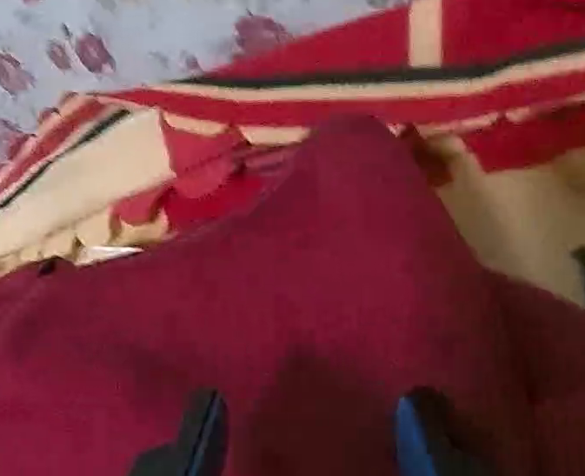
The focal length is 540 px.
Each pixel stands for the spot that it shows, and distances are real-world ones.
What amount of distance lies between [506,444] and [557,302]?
0.043 m

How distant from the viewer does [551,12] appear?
164 millimetres

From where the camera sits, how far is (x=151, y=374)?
0.495ft

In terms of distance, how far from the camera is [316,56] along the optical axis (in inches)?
8.23

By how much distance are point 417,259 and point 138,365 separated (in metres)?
0.088

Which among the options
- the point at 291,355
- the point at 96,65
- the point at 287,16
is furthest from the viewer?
the point at 96,65

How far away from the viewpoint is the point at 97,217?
265 millimetres

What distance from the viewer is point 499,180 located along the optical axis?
167 mm

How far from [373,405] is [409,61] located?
130mm

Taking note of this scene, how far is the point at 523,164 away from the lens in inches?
6.46

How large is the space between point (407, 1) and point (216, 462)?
177 mm

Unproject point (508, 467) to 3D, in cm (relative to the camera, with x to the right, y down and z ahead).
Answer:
(4.3, 4.5, 9.3)

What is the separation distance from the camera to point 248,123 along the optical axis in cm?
22.1

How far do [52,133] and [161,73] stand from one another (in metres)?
0.084

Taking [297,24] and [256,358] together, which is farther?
[297,24]

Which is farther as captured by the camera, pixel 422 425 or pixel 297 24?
pixel 297 24

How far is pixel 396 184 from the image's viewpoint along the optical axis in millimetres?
146

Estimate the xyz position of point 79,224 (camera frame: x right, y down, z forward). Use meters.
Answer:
(-0.115, -0.008, 0.272)

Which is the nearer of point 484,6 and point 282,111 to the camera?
point 484,6

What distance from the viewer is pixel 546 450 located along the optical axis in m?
0.097

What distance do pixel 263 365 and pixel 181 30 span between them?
16.4cm

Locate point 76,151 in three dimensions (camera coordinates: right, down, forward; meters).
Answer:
(-0.119, -0.049, 0.276)

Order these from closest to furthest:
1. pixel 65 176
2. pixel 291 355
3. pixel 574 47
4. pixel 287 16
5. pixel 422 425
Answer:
pixel 422 425, pixel 291 355, pixel 574 47, pixel 287 16, pixel 65 176
